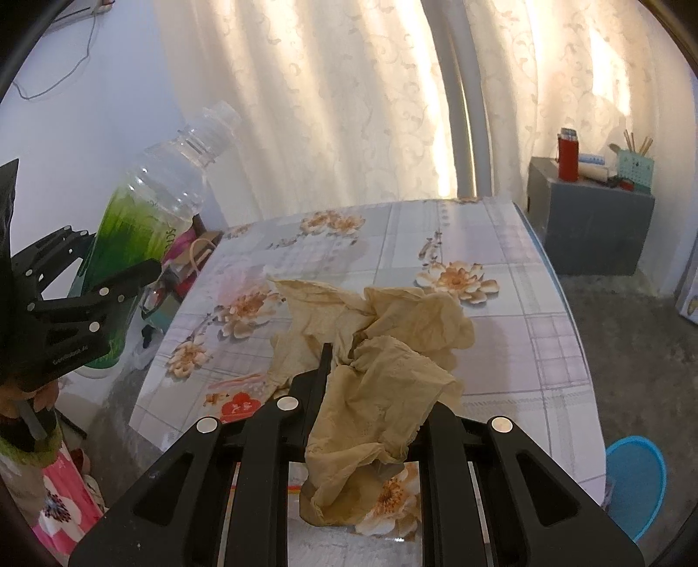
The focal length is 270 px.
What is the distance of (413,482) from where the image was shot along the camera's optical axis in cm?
17.0

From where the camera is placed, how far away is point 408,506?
15.5cm

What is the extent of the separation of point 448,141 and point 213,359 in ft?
3.460

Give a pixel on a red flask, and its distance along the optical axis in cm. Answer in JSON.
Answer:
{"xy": [567, 157], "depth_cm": 62.7}

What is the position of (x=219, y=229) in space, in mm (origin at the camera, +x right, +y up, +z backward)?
(-701, 306, -1217)

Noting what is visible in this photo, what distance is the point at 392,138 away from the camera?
36.83 inches

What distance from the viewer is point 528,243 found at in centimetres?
35.7

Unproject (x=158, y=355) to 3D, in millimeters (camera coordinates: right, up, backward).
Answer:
(-341, -113, -360)

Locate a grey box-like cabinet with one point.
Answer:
(593, 230)

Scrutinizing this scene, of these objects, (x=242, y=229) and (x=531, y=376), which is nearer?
(x=531, y=376)

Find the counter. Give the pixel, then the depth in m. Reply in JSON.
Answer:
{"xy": [501, 331], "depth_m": 0.261}

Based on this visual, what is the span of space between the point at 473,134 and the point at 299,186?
82.0 cm

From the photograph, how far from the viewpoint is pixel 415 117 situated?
0.866 meters

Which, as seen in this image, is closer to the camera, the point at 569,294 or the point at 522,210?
the point at 569,294

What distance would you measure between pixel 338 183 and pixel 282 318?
36.56 inches

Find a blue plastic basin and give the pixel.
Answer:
(641, 483)

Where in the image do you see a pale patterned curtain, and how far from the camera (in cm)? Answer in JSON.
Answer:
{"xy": [349, 100], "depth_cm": 86.3}

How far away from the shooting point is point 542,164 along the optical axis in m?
0.808

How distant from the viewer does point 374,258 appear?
0.420m

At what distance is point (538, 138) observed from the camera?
807 millimetres

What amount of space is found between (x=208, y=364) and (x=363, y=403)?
32.5 centimetres

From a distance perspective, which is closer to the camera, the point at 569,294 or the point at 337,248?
the point at 337,248
